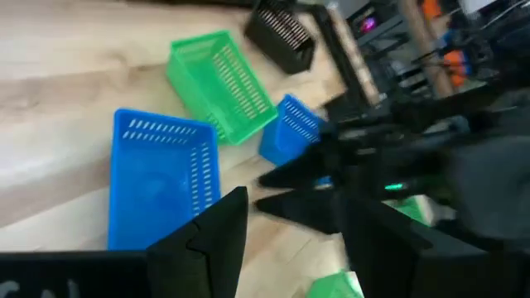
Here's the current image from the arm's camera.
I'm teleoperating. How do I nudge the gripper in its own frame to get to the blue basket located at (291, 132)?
Right 1.4 in / down 3.4 in / forward 15.9 in.
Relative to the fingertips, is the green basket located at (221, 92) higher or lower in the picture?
Higher.
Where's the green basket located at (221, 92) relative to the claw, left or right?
left
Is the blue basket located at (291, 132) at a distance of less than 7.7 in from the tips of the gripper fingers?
No.
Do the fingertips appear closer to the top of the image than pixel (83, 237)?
Yes.
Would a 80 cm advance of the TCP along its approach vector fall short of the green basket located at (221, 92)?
No.
